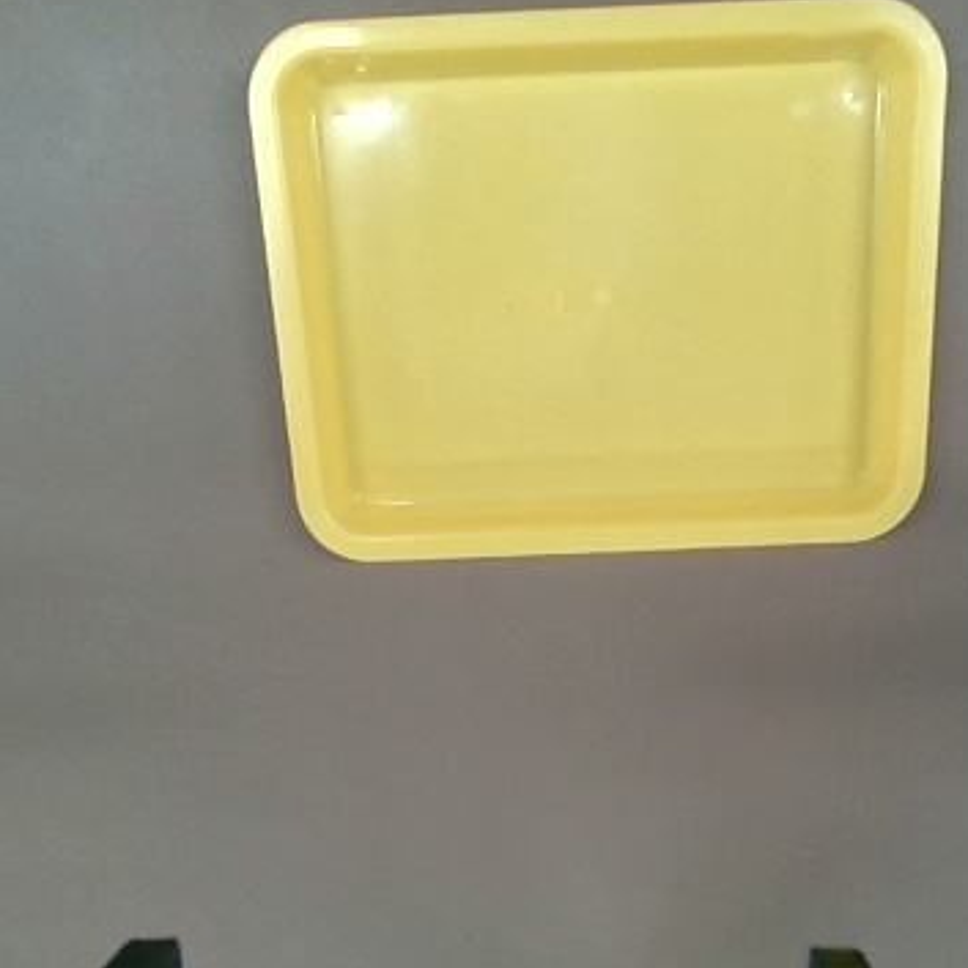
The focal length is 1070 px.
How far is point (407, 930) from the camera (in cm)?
68.2
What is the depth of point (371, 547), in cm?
57.4
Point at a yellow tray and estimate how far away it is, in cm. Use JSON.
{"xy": [601, 259], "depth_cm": 55.5}
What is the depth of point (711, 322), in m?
0.56
